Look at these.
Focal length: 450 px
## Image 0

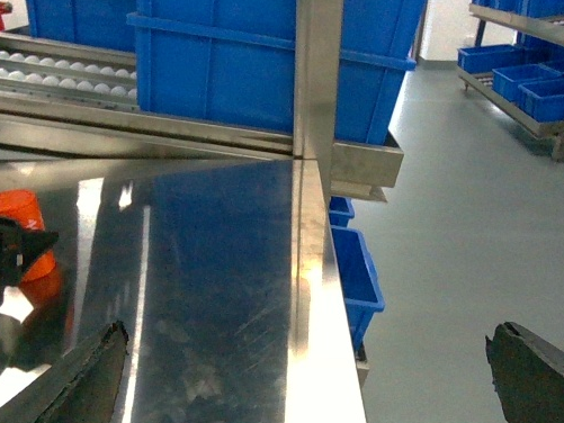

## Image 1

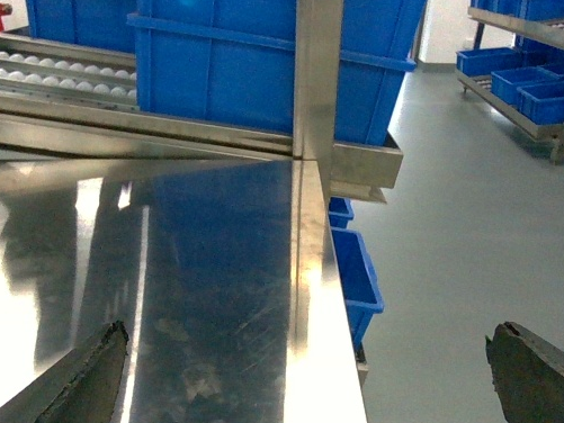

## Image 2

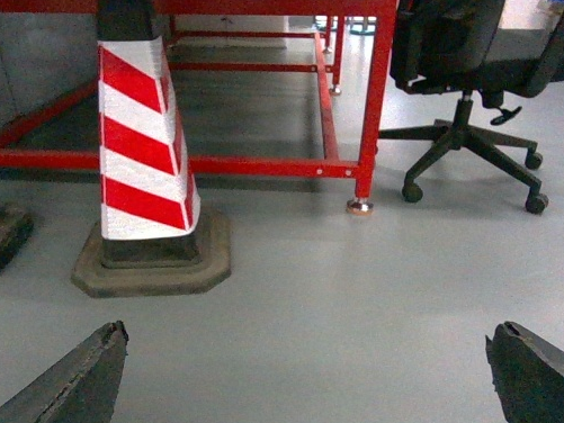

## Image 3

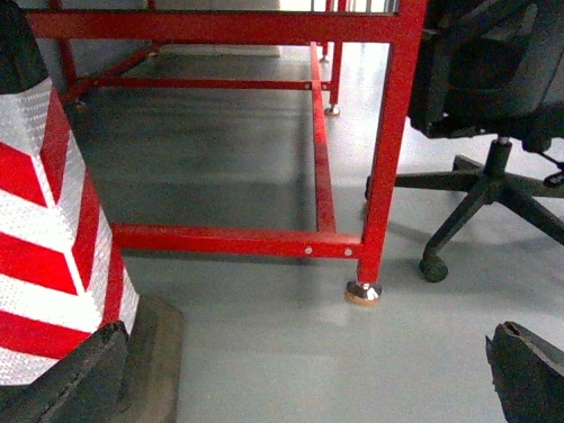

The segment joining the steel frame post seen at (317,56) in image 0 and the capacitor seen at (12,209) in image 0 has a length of 45.9 cm.
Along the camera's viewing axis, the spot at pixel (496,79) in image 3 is 93.0 cm out.
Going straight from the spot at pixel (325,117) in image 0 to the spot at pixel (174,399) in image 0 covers 50.7 cm.
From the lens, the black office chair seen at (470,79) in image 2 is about 126.1 cm away.
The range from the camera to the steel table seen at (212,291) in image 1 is 43.9 cm.
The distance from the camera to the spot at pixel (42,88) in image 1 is 92.6 cm.
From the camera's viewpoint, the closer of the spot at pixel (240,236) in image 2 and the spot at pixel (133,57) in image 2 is the spot at pixel (133,57) in image 2.
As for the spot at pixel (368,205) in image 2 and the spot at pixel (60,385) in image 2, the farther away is the spot at pixel (368,205) in image 2.
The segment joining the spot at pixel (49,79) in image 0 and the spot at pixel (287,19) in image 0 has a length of 56.0 cm.
